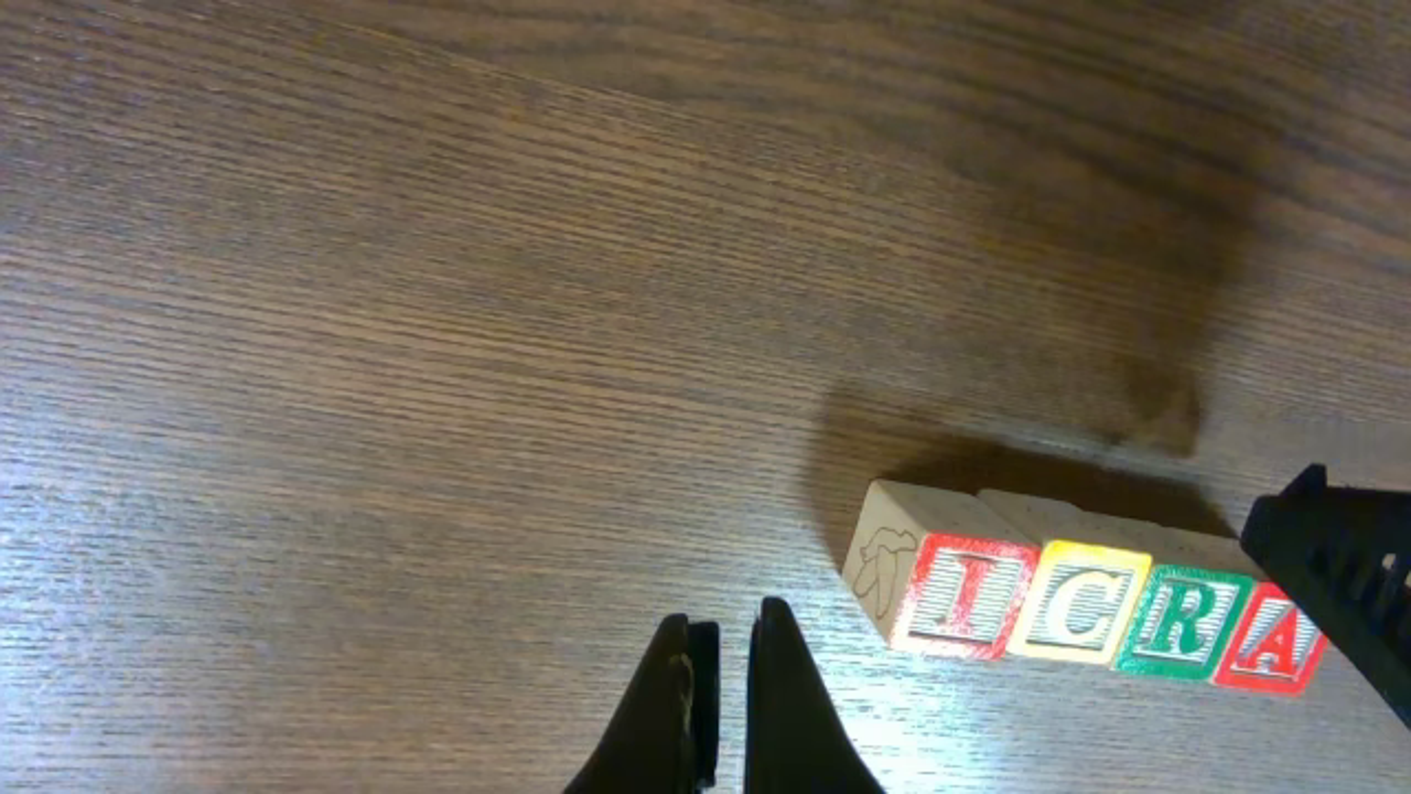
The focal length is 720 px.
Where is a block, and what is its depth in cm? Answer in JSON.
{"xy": [938, 570], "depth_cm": 15.5}
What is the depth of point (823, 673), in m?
0.195
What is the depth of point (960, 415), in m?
0.181
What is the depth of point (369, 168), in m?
0.143
